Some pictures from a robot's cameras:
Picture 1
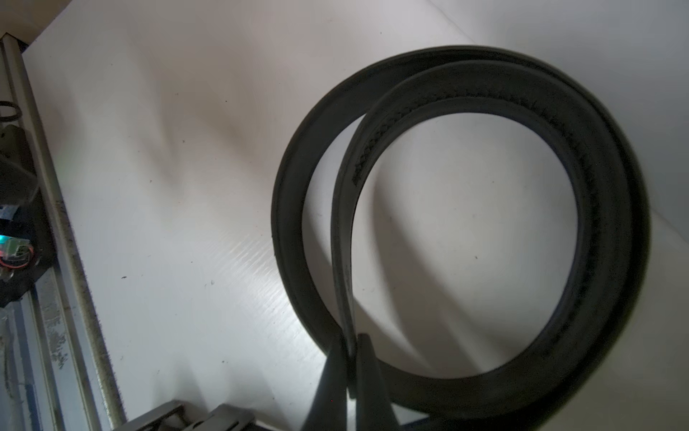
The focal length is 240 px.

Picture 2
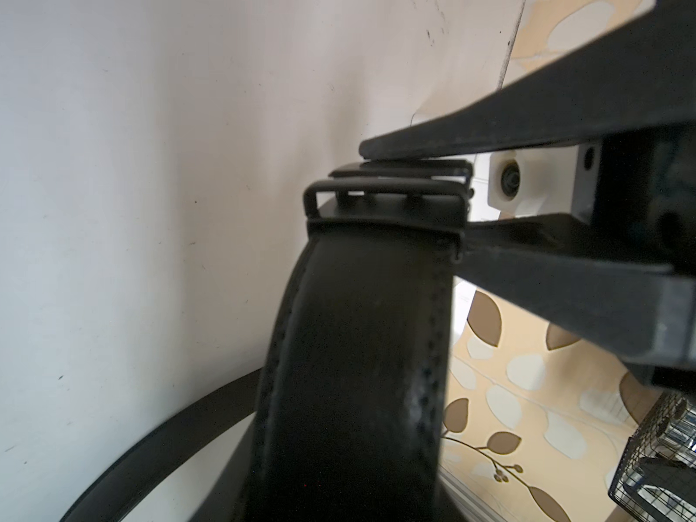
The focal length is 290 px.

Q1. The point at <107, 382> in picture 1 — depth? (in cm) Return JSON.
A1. {"answer_cm": 18}

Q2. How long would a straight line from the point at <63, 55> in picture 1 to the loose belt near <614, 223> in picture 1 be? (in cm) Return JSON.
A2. {"answer_cm": 56}

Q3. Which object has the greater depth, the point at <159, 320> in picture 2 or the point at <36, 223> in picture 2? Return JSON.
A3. {"answer": "point at <159, 320> in picture 2"}

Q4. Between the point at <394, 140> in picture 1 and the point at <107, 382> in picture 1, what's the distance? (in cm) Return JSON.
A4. {"answer_cm": 27}

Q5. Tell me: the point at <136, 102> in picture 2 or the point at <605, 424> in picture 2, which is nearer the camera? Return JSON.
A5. {"answer": "point at <136, 102> in picture 2"}

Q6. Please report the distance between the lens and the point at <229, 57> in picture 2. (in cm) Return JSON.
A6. {"answer_cm": 17}

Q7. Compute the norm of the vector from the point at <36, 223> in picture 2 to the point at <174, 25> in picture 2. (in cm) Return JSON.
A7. {"answer_cm": 11}

